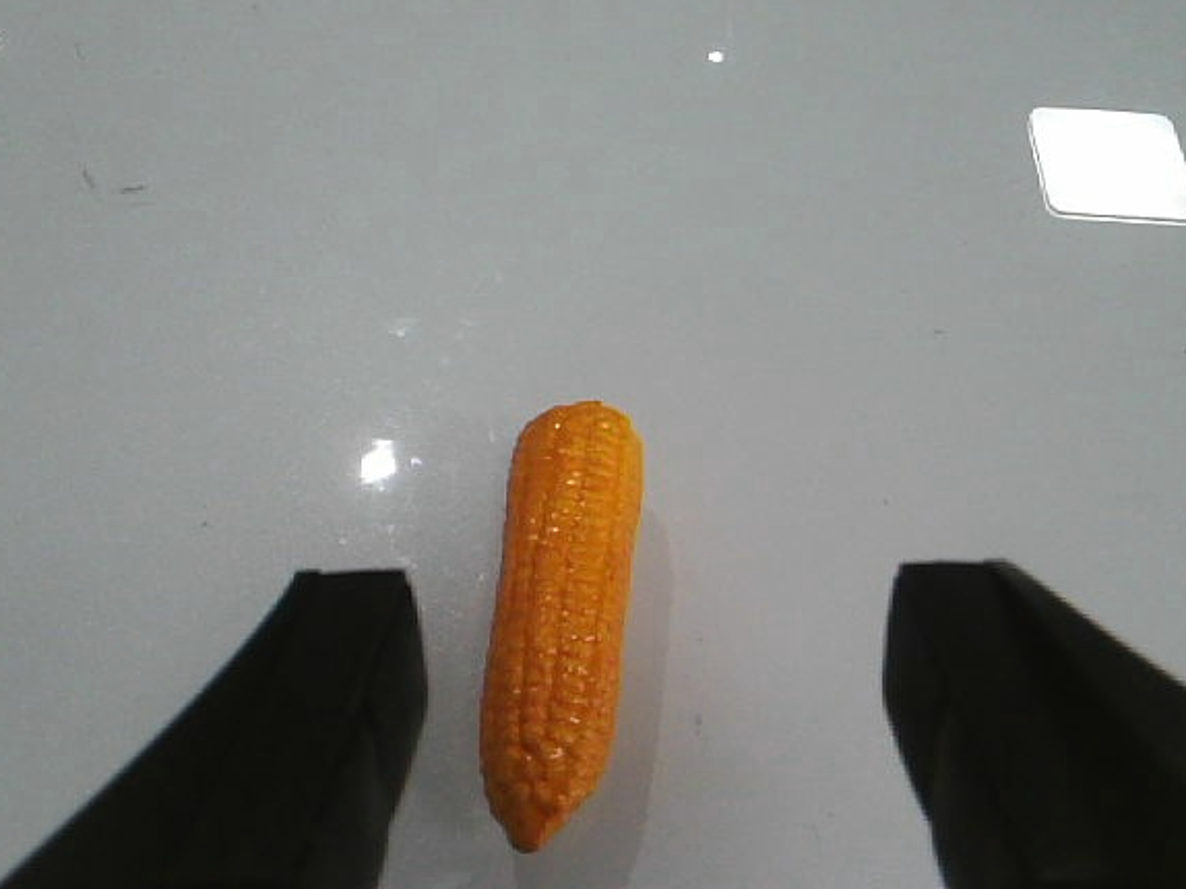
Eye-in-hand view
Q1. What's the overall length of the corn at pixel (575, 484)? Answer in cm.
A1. 13.4 cm

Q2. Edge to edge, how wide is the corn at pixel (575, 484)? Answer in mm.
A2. 39 mm

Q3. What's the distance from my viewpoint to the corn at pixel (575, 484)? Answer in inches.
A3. 12.5 in

